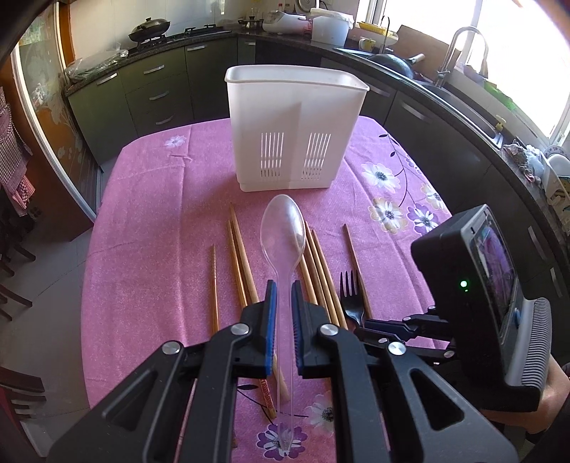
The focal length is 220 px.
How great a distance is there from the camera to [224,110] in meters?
1.609

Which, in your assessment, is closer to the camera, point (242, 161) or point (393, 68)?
point (242, 161)

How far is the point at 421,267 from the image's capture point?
8.7cm

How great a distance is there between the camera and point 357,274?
0.784ft

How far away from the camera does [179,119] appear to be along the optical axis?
56.07 inches

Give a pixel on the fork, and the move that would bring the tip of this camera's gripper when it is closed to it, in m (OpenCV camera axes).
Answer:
(349, 295), offset (0.073, 0.032, 0.095)

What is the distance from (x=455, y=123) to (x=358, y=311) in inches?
25.88

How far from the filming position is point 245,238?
25.7 cm

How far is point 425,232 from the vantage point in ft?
0.933

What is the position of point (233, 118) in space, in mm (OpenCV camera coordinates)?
(-49, -116, 194)

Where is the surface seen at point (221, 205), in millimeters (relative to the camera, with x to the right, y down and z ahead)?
(-80, -38, 280)

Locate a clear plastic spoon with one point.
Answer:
(283, 227)

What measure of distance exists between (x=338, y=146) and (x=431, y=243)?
19.5 cm

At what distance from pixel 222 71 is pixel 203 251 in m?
1.682

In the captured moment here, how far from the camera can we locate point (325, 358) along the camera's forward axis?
0.223 ft

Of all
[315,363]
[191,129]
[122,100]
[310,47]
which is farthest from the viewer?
[122,100]

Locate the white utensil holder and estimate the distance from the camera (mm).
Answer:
(295, 127), 211 mm

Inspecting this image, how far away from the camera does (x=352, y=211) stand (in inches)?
11.46

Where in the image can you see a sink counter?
(462, 95)

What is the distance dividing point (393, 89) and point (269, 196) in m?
0.677

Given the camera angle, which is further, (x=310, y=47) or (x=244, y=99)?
(x=310, y=47)
